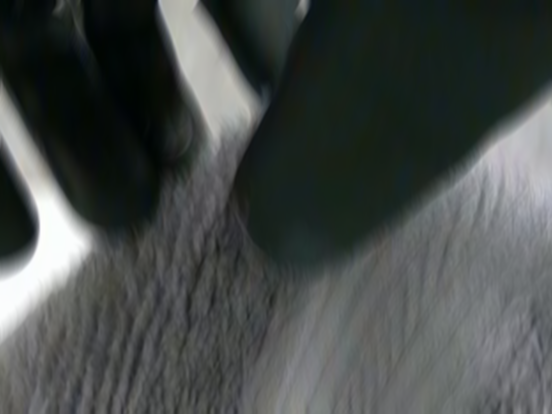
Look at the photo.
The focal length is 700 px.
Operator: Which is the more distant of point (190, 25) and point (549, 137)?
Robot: point (549, 137)
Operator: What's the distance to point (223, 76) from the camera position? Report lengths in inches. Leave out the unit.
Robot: 30.0
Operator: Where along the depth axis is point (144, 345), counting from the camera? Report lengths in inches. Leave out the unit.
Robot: 4.7
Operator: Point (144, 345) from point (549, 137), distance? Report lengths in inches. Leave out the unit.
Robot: 39.0
